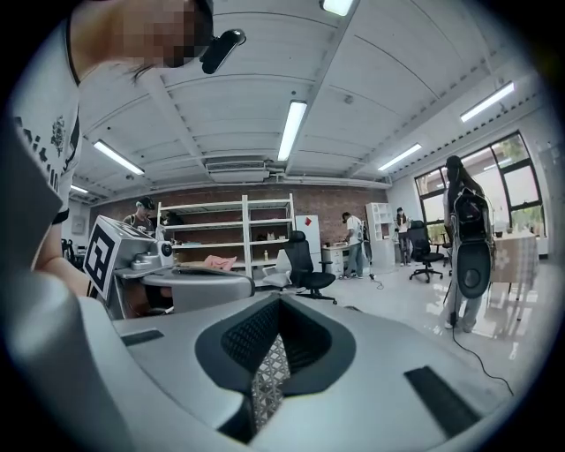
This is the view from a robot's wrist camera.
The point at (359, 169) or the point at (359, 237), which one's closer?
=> the point at (359, 237)
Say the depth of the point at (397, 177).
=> approx. 3.06 m
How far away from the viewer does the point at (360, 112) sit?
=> approx. 1.46 m
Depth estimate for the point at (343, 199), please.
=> approx. 3.40 m
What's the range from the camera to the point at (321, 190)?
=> approx. 3.31 m
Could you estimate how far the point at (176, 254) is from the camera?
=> approx. 2.09 m
